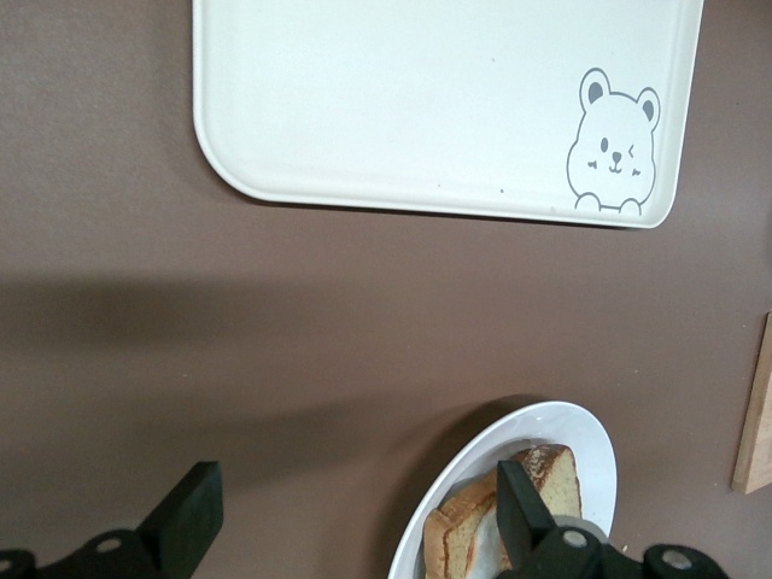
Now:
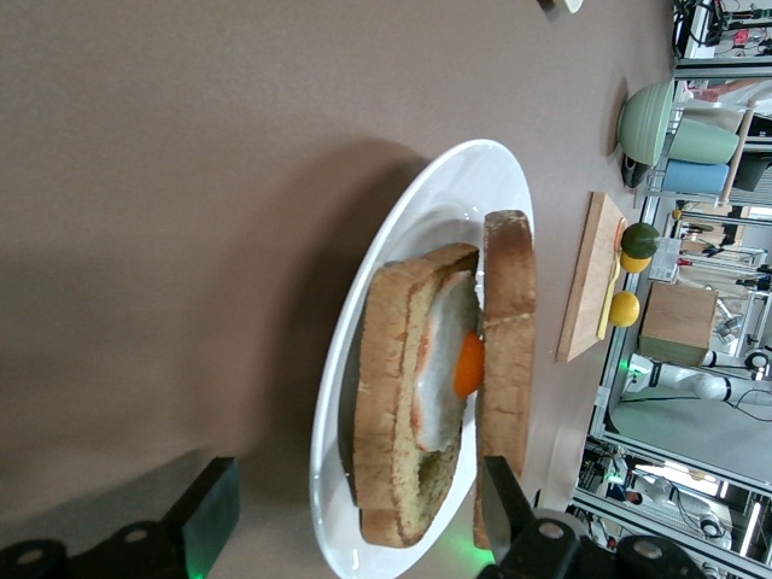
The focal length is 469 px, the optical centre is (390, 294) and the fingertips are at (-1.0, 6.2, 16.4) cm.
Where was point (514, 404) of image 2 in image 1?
out of view
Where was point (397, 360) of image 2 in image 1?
[442, 570]
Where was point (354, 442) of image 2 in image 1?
out of view
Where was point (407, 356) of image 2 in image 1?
[452, 565]
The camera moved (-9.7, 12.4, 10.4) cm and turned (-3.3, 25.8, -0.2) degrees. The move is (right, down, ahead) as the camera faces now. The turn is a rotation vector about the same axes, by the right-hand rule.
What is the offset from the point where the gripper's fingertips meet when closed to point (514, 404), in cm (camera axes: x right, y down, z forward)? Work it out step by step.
In image 1: out of view, so can't triangulate
Depth by eye: about 18.7 cm
Right of the camera = (x - centre x) * depth / focal length = (514 - 390) * 18.7 / 469 = 4.9 cm
Down from the camera = (y - centre y) * depth / focal length = (404 - 294) * 18.7 / 469 = 4.4 cm
Offset = (right, down, depth) - fingertips = (4.9, 4.4, 18.7) - (-1.0, 6.2, 16.4) = (5.9, -1.8, 2.3) cm
Between the fingers? no
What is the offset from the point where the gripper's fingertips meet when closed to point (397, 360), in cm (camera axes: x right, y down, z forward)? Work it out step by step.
In image 1: (442, 570)
Lens distortion: small
Without the rotation = (442, 570) rotated by (3.3, -25.8, 0.2) degrees = (225, 548)
Parallax in y = 548 - 360 = 188 px
Pixels from centre = 548 - 294 = 254 px
Depth = (focal length * move down - pixels from centre * move ahead) / parallax = (469 * 12.4 - 254 * 10.4) / 188 = (5815.6 - 2641.6) / 188 = 3174 / 188 = 16.9 cm
Right of the camera = (x - centre x) * depth / focal length = (397 - 390) * 16.9 / 469 = 0.3 cm
Down from the camera = (y - centre y) * depth / focal length = (360 - 294) * 16.9 / 469 = 2.4 cm
Offset = (right, down, depth) - fingertips = (0.3, 2.4, 16.9) - (-1.0, 6.2, 16.4) = (1.3, -3.8, 0.5) cm
Between the fingers? no
